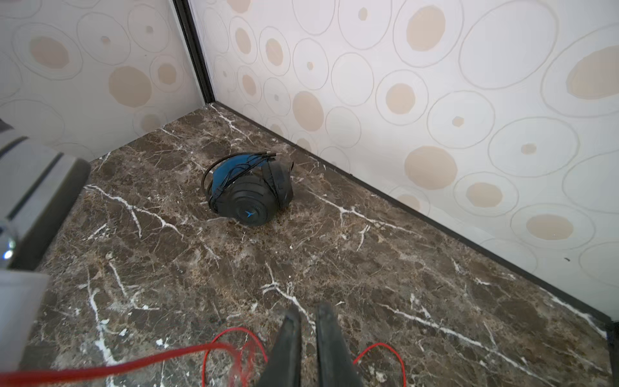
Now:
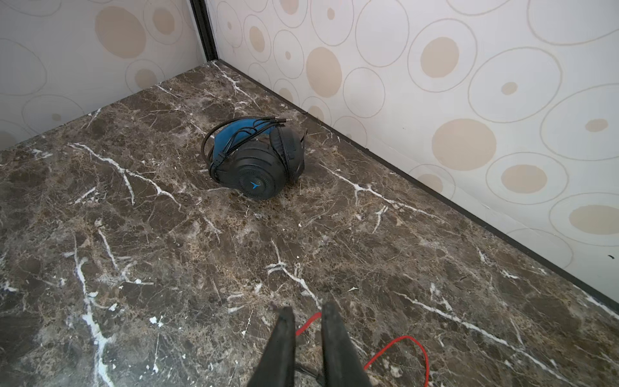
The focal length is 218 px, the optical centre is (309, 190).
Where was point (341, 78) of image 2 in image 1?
[323, 115]
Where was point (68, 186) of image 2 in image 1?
[82, 224]
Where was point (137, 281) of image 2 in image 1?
[145, 307]
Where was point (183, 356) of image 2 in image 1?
[187, 374]
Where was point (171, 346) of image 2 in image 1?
[175, 365]
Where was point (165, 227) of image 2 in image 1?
[169, 256]
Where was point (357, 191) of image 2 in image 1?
[342, 213]
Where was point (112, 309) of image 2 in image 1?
[122, 334]
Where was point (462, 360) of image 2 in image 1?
[441, 363]
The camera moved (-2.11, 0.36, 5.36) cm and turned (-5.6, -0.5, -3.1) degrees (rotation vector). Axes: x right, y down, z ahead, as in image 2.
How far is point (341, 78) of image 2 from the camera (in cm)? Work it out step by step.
Same point in image 1: (323, 115)
Lens distortion: small, but non-square pixels can throw off triangulation
Depth by eye: about 49.8 cm
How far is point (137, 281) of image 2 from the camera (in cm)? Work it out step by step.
Same point in image 1: (145, 307)
Lens distortion: small, but non-square pixels can throw off triangulation
Depth by eye: about 33.3 cm
